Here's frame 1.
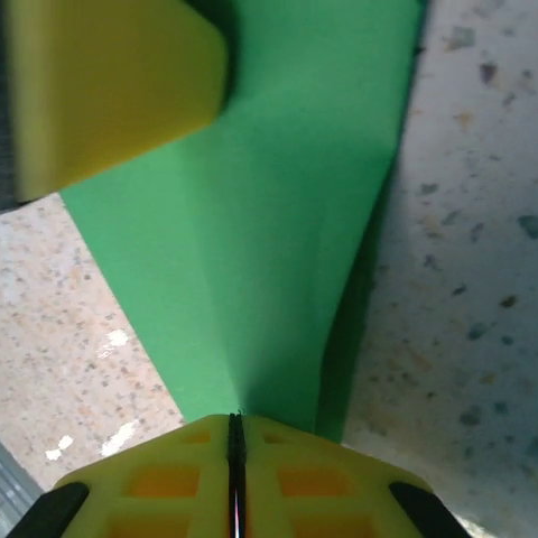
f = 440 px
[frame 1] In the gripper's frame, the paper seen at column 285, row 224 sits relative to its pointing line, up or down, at 4.4 cm up.
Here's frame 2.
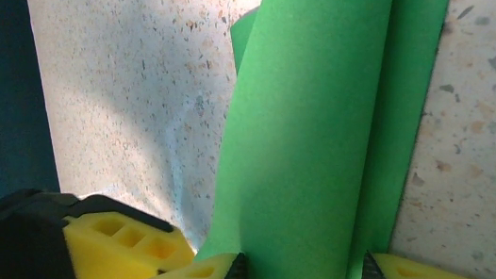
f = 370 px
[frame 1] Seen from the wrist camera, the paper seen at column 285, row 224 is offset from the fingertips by 0.9 cm to the right.
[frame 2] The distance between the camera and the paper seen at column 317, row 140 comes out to 7.6 cm.
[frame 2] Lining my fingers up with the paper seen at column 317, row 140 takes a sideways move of 0.2 cm to the right.
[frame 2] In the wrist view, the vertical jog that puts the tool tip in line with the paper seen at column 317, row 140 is 3.8 cm up.
